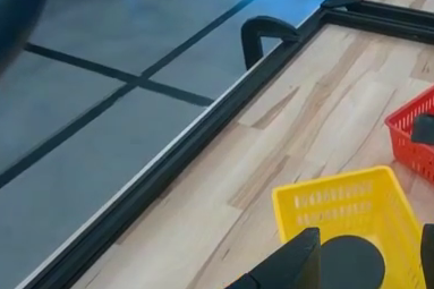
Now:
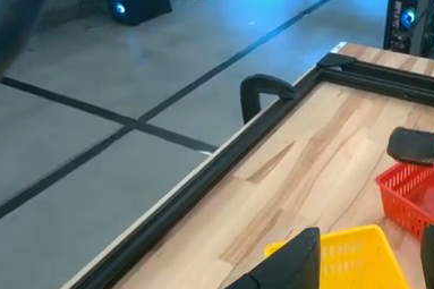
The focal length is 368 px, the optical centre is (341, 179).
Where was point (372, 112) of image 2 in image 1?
[380, 55]
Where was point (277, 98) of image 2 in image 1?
[279, 41]
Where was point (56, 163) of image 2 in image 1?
[61, 123]
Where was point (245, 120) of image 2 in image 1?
[247, 66]
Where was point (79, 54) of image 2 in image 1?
[74, 9]
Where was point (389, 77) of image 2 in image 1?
[397, 17]
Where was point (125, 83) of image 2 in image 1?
[123, 38]
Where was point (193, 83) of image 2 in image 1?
[193, 36]
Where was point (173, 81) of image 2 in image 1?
[173, 34]
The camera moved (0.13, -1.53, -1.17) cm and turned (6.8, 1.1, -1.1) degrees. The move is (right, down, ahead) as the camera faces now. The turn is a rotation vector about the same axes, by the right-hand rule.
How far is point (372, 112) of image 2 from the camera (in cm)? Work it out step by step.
Match in image 1: (380, 55)
Lens distortion: small
Corrected for the turn = (380, 55) rotated by (-6.8, -1.1, 1.1) degrees = (374, 103)
Shift in y = 103 - 112 = -9 px, too small to triangulate
Depth ≈ 61.7 cm
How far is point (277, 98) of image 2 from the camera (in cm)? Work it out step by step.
Match in image 1: (279, 41)
Lens distortion: small
Corrected for the turn = (279, 41) rotated by (-6.8, -1.1, 1.1) degrees = (276, 87)
Shift in y = 87 - 98 = -11 px
Pixels from centre = 87 - 179 = -92 px
Depth = (focal length * move down - pixels from centre * move ahead) / shift = (368 * (-1.53) - (-92) * (-1.17)) / (-11) = (-563.04 - 107.64) / (-11) = -670.68 / (-11) = 61.0 cm
